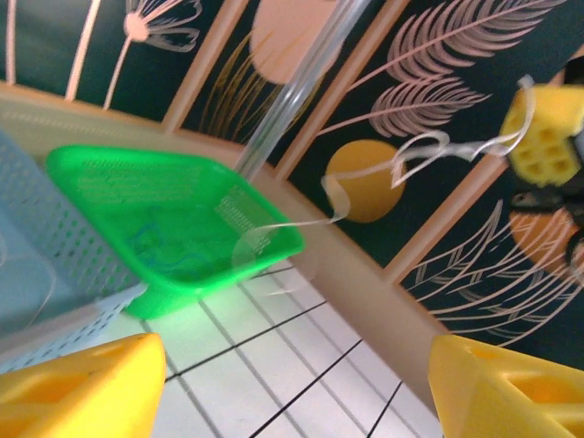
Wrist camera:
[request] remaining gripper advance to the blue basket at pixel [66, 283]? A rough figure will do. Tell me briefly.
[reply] Still 255 millimeters.
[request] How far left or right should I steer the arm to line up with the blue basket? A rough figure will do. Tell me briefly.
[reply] Around 252 millimeters to the left.
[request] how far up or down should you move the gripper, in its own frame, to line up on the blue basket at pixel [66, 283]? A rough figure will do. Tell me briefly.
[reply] The gripper should go 166 millimeters down.
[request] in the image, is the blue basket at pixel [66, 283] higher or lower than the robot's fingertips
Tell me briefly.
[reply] The blue basket at pixel [66, 283] is higher in the image.
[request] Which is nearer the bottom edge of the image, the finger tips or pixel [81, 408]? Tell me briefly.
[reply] Pixel [81, 408] is closer to the bottom edge than the finger tips.
